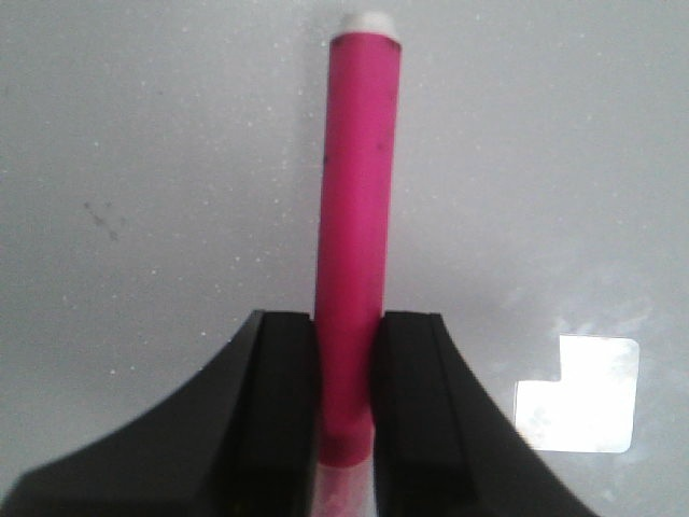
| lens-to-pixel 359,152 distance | 104 millimeters. |
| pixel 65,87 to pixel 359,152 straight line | 73 millimeters. |
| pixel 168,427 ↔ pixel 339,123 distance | 62 millimeters. |
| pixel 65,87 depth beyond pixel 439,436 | 47 millimeters. |
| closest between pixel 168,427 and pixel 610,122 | Pixel 168,427. |
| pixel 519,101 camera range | 124 millimeters. |
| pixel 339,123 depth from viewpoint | 104 millimeters. |
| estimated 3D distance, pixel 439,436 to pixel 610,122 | 87 millimeters. |
